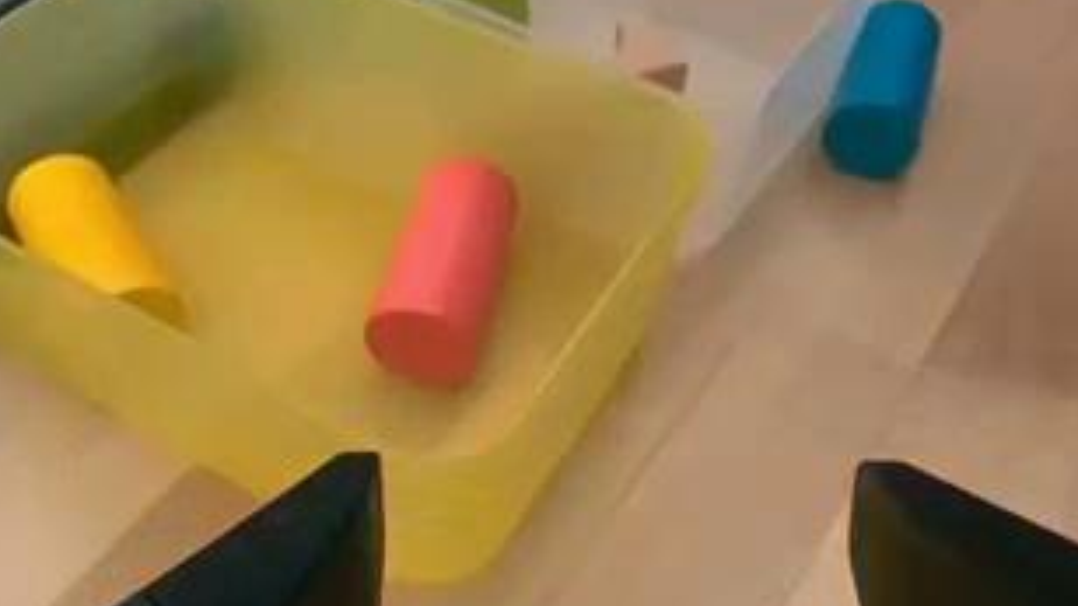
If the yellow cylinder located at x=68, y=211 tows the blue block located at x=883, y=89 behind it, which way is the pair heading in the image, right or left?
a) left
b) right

a)

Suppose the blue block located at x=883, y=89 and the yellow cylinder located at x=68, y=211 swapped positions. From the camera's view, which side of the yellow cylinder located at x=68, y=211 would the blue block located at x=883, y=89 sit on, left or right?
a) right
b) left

b)

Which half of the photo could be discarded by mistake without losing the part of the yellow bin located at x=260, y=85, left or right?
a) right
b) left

a)

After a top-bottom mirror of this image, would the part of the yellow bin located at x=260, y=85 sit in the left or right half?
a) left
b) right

a)

